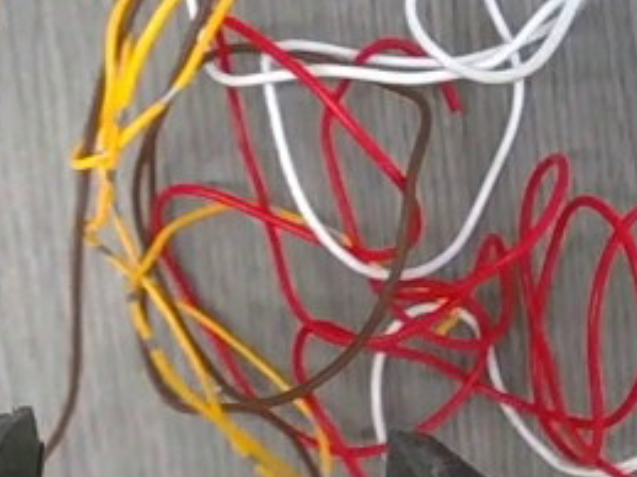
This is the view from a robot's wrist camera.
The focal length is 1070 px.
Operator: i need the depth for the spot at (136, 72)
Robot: Around 8.6 inches.
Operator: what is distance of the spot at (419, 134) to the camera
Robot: 8.5 inches.
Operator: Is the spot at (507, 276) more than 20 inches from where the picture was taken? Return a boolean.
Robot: False
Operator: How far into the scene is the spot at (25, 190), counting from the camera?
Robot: The depth is 8.8 inches.
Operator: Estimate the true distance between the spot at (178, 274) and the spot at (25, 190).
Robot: About 1.5 inches, straight-line.
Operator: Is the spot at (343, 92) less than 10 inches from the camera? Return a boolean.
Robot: True
